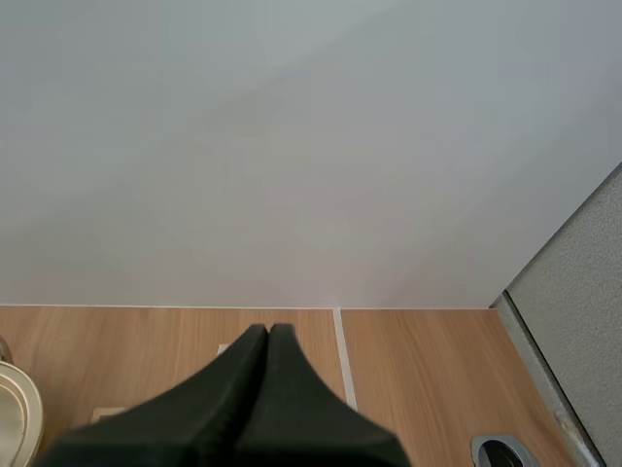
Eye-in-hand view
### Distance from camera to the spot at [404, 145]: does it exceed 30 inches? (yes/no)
no

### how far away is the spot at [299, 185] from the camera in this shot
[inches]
15.1 inches

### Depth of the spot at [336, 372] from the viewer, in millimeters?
502 millimeters

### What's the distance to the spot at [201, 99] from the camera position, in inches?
12.1 inches

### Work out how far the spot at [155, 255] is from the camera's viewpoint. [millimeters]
451 millimeters

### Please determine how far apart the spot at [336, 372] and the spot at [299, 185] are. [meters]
0.265 meters

